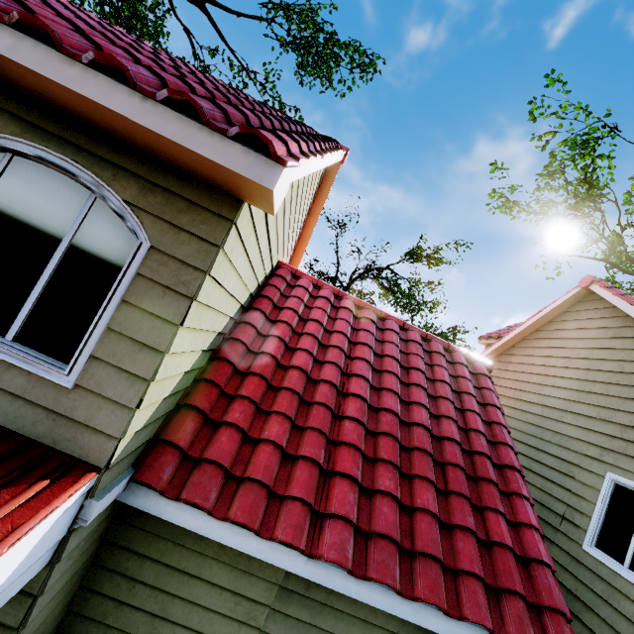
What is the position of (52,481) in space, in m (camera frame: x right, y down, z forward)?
(-1.84, 1.15, 2.21)

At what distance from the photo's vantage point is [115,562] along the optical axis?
3.43 m

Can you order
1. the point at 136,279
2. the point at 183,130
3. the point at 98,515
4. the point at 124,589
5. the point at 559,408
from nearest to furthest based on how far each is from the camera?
the point at 183,130 → the point at 136,279 → the point at 98,515 → the point at 124,589 → the point at 559,408

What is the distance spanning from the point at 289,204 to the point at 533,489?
771 cm

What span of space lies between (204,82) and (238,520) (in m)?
5.11

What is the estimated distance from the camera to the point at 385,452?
14.1 ft

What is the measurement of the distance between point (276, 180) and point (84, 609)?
4.76 m

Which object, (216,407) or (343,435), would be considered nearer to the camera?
(216,407)

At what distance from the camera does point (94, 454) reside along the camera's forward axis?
2492 mm

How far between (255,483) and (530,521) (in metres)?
3.90

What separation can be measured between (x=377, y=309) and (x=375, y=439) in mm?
3137

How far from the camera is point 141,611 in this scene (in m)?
3.43

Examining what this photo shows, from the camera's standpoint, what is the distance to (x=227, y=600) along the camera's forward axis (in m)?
3.53

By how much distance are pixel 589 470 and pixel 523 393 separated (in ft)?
8.11

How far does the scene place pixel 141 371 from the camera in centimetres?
257

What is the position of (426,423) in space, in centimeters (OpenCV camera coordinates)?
(172, 167, 498)

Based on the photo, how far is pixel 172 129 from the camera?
2.28 m

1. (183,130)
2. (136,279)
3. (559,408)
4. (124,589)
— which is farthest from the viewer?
(559,408)

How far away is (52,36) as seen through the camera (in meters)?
2.19

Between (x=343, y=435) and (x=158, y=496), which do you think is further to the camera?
(x=343, y=435)

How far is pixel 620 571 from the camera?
4906 mm

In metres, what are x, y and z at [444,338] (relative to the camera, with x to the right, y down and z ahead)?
(9.99, 1.67, 24.88)

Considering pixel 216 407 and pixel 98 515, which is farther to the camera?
pixel 216 407
